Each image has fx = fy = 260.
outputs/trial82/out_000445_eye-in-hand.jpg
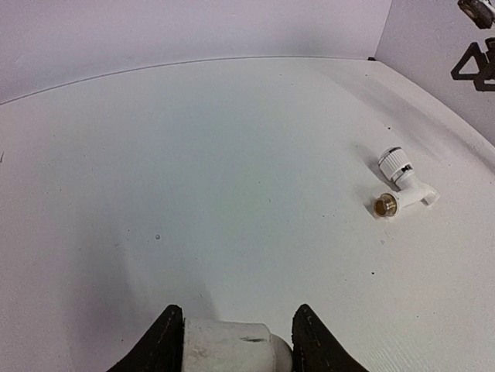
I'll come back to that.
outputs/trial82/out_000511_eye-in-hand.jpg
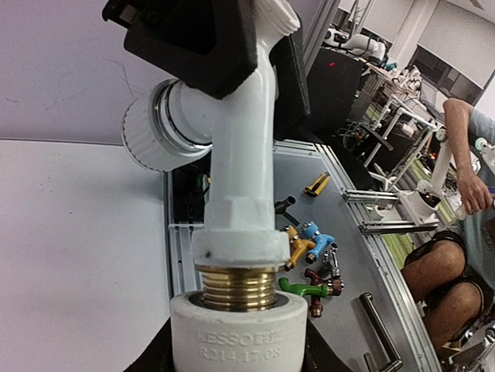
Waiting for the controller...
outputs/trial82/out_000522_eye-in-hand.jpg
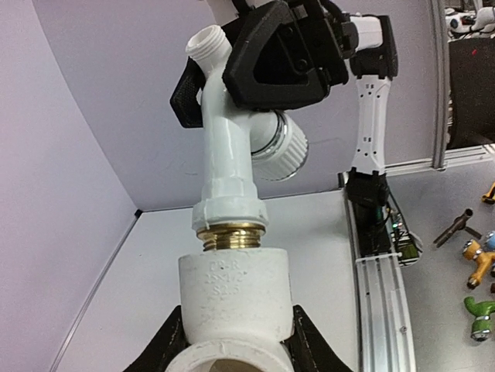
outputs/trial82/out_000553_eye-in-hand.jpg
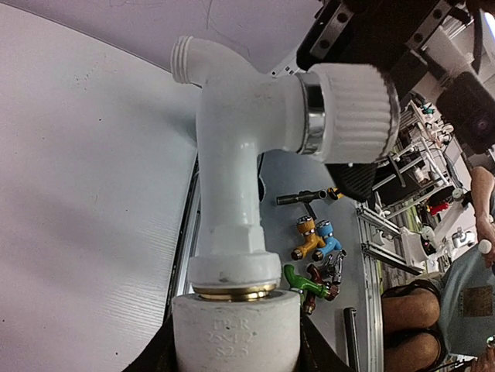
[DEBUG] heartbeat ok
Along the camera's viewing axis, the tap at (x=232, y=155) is 8.1 centimetres out.
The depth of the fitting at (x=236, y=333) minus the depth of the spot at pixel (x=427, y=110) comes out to -239.0 centimetres.
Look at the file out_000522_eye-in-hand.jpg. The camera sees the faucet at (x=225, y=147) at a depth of 9.3 centimetres.
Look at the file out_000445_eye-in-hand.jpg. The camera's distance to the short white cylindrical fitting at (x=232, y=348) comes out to 7.1 centimetres.
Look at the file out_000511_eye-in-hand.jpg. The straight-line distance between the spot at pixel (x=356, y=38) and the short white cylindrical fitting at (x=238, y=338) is 204.7 centimetres.
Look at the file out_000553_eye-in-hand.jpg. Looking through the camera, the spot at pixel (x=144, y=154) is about 45.8 centimetres away.
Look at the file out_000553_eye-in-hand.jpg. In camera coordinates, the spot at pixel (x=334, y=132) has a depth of 9.8 centimetres.
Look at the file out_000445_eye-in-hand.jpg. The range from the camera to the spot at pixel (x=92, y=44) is 40.8 centimetres.
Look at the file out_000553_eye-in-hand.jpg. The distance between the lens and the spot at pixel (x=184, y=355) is 6.2 centimetres.
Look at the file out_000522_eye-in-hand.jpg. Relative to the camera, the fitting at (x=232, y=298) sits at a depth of 6.6 centimetres.
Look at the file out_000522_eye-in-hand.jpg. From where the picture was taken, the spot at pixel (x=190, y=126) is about 11.2 centimetres away.
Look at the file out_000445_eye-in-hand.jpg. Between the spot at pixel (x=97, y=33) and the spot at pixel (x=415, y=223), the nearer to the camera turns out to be the spot at pixel (x=415, y=223).
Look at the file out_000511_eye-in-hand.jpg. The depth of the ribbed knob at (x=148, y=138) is 10.0 centimetres.
